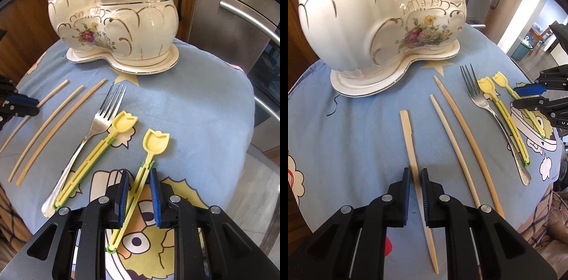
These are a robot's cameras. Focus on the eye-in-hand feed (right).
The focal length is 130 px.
Looking at the surface at (518,92) and the surface at (470,160), the one further back is the surface at (518,92).
In the real scene, the blue cartoon-print cloth near (351,133) and the surface at (459,97) are separated by 5.1 inches, point to point.
From the lens, the flat pale bamboo stick near (409,142) is about 5.1 inches away.
